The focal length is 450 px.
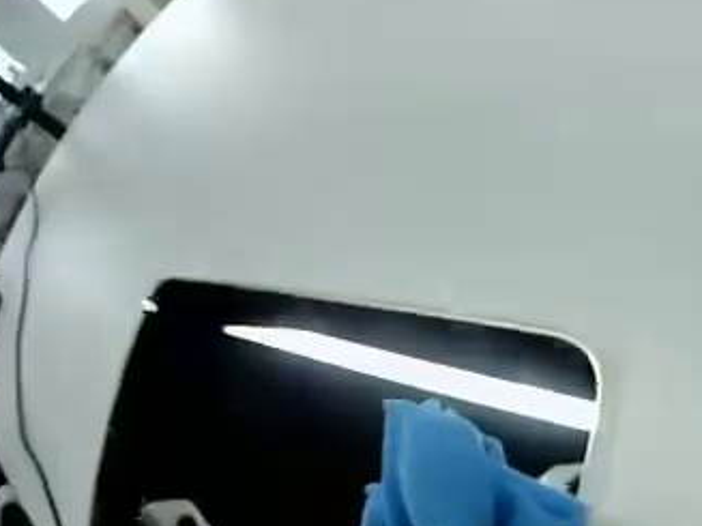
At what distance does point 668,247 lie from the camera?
5.01 inches

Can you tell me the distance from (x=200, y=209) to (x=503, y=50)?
18.9 centimetres

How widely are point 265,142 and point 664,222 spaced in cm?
21.4

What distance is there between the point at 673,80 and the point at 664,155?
5.2 cm

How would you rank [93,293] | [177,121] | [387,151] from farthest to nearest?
[177,121], [93,293], [387,151]

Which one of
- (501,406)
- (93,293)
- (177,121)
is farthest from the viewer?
(177,121)

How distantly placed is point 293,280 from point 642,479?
6.11 inches

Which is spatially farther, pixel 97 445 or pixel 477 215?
pixel 97 445

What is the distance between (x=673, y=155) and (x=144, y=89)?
1.691 feet

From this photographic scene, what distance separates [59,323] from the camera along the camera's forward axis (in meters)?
0.314

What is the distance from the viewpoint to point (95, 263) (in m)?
0.316

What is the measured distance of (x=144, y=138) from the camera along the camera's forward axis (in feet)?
1.239

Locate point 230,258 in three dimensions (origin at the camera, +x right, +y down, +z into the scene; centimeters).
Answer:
(-6.1, -0.4, 22.5)

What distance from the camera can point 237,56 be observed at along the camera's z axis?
0.363 m

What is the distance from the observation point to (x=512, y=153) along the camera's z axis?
17.6 cm

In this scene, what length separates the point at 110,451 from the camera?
0.209 metres

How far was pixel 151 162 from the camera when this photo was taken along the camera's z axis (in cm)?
34.0

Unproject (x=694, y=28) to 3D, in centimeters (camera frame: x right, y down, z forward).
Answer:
(16.9, -14.1, 16.9)

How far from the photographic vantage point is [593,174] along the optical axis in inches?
6.06

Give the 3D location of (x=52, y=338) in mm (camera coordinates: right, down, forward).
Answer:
(-250, 45, 313)

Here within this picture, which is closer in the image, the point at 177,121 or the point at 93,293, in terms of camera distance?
the point at 93,293

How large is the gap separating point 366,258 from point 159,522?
0.152 meters

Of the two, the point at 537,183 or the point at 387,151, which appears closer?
the point at 537,183
